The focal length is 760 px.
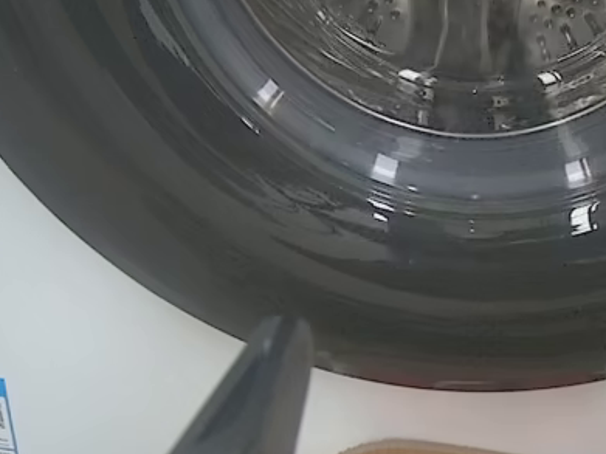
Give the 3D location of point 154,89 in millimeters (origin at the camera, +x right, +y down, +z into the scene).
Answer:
(-67, -64, 382)

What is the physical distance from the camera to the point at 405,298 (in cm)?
40.7

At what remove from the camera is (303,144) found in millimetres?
417

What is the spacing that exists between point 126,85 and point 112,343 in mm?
189

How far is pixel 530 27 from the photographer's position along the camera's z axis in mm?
391

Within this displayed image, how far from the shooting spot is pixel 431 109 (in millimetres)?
422

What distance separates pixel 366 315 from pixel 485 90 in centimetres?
14.1

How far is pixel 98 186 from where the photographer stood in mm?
396

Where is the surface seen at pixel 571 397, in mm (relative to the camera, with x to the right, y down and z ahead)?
(175, 114, 469)

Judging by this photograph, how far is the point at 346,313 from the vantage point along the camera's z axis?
415mm

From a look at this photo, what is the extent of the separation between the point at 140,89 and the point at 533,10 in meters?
0.201

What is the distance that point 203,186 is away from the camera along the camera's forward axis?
39.6 cm

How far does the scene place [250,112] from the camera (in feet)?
1.350

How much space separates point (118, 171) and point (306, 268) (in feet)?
0.339
